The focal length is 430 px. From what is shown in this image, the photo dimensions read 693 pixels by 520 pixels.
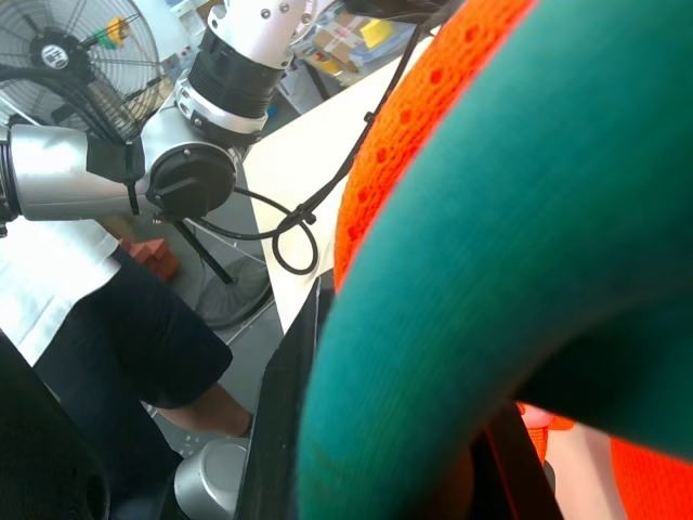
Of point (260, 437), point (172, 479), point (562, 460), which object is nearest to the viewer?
point (260, 437)

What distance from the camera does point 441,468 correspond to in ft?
0.20

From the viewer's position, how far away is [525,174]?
4.6 centimetres

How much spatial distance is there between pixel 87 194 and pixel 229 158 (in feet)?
0.34

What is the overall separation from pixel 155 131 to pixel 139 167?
1.11 inches

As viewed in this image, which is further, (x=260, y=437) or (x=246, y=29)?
(x=246, y=29)

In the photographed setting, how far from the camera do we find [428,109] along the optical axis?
67 mm

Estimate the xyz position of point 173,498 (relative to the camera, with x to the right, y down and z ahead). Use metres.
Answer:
(-0.172, 0.247, 0.437)

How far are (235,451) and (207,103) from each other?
34.3cm

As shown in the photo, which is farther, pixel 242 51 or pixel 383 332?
pixel 242 51

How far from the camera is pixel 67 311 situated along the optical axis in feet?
2.23

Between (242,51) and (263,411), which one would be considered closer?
(263,411)

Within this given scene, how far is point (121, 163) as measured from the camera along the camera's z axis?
0.31 metres

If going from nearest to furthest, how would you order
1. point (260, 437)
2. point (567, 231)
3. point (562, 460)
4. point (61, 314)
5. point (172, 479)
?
point (567, 231)
point (260, 437)
point (562, 460)
point (172, 479)
point (61, 314)

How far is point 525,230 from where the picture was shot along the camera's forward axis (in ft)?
0.16

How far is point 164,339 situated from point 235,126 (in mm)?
626

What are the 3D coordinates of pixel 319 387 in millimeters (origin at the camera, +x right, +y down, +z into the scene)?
(-3, 18, 61)

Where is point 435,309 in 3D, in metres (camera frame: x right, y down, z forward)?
(0.011, 0.006, 0.052)

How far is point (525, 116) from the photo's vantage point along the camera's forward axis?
0.05 m

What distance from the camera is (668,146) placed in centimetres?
4.3

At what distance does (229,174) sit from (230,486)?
0.30 meters

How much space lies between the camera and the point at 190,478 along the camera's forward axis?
1.365 feet

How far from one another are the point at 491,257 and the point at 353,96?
0.78 metres
